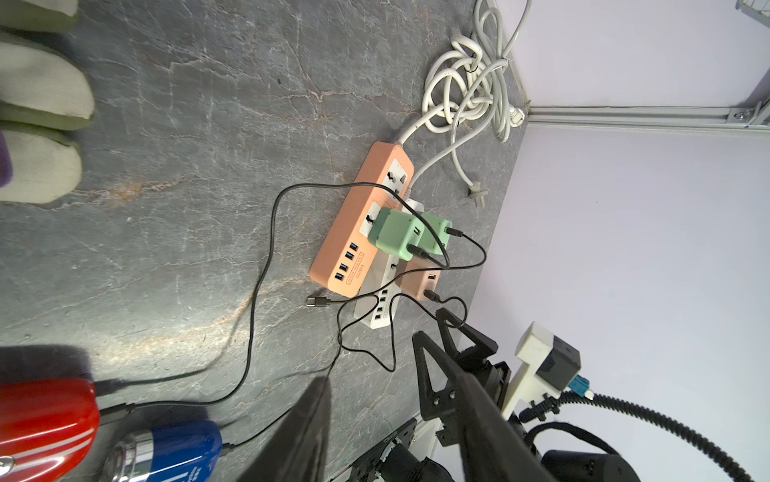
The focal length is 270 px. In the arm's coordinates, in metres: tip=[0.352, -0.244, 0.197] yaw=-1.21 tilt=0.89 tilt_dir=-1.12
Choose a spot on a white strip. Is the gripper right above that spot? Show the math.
White strip: pixel (68, 440)
Going straight down, the gripper lands at: (200, 249)
Error right in the image ≈ -0.089 m
Error up in the image ≈ -0.066 m
Image right, in the arm's axes = (cos(yaw), sin(yaw)) = (cos(-1.21), sin(-1.21)) = (0.353, -0.936)
Image up, in the arm's axes = (-sin(yaw), cos(yaw)) = (0.936, 0.353)
Move = error right * image right + error up * image up = -0.089 * (0.353, -0.936) + (-0.066) * (0.936, 0.353) = (-0.093, 0.060) m
Goal = tip + move = (0.352, -0.244) + (-0.093, 0.060) = (0.259, -0.184) m
Distance to move = sqrt((-0.093)^2 + 0.060^2) = 0.111 m
Lined up (within 0.02 m)? 0.111 >= 0.02, so no
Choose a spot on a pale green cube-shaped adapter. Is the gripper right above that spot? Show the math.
Pale green cube-shaped adapter: pixel (397, 231)
Going straight down, the gripper lands at: (200, 249)
Error right in the image ≈ 0.146 m
Error up in the image ≈ -0.016 m (measured parallel to the ground, though from here the point appears above the landing spot)
Image right, in the arm's axes = (cos(yaw), sin(yaw)) = (cos(-1.21), sin(-1.21)) = (0.353, -0.936)
Image up, in the arm's axes = (-sin(yaw), cos(yaw)) = (0.936, 0.353)
Move = error right * image right + error up * image up = 0.146 * (0.353, -0.936) + (-0.016) * (0.936, 0.353) = (0.037, -0.142) m
Goal = tip + move = (0.352, -0.244) + (0.037, -0.142) = (0.389, -0.386) m
Distance to move = sqrt(0.037^2 + (-0.142)^2) = 0.147 m
Lined up (within 0.02 m)? 0.147 >= 0.02, so no
